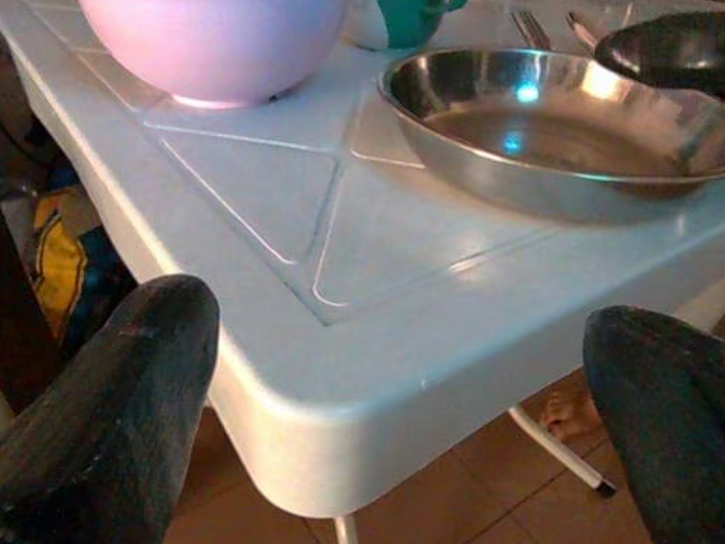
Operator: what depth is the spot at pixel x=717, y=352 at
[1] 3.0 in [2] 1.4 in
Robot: 1
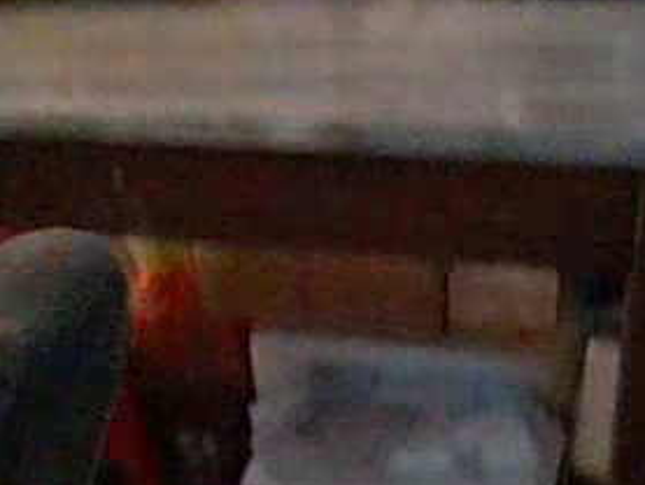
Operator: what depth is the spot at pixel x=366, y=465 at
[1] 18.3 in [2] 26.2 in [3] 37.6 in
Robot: 3
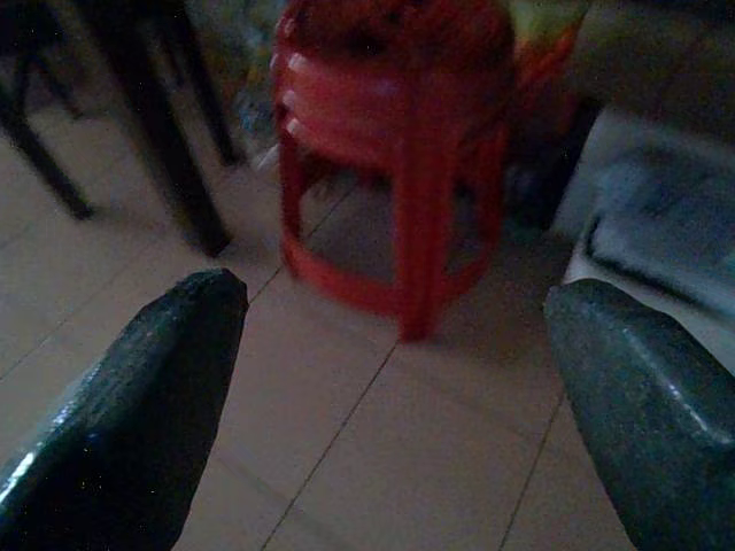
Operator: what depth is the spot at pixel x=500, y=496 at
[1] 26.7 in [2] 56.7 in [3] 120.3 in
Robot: 1
